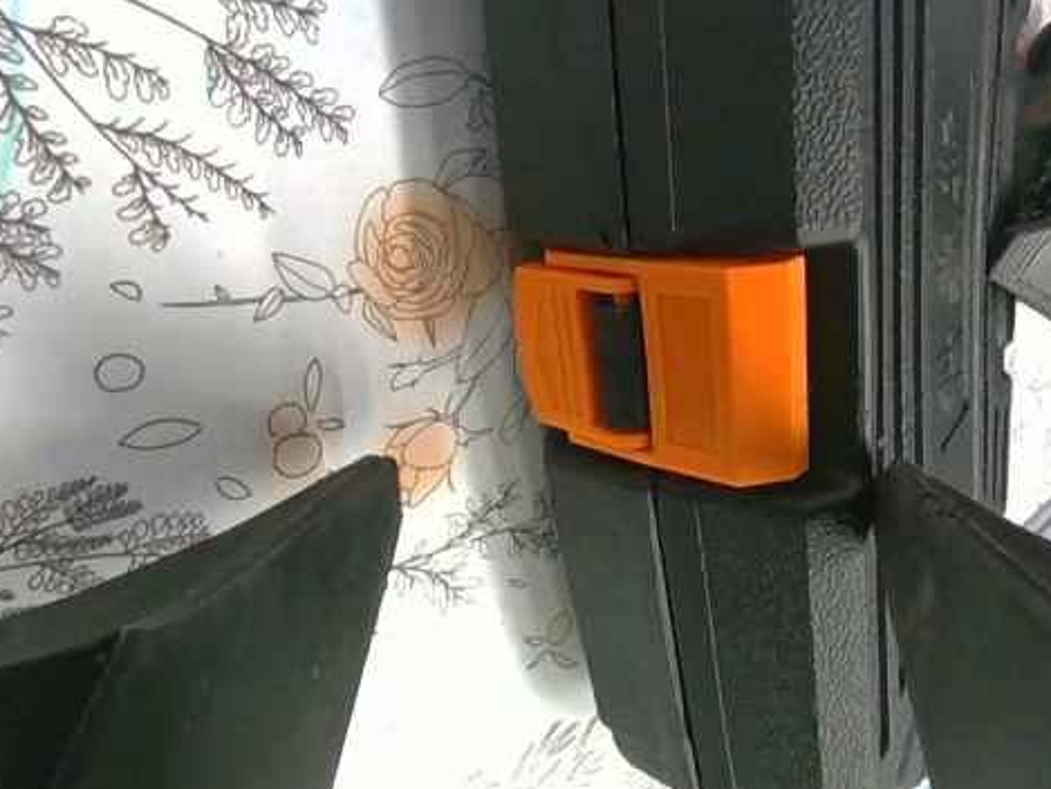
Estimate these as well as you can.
Query: Test: the little orange latch width greater than 0.7 inches? Return a boolean.
Result: true
Query: Give me the range from the camera to the little orange latch. (in inches) Tell me briefly.
Result: Depth: 5.6 inches.
Query: What's the depth to the black tool case in inches? Tell me briefly.
Result: 5.0 inches or so.
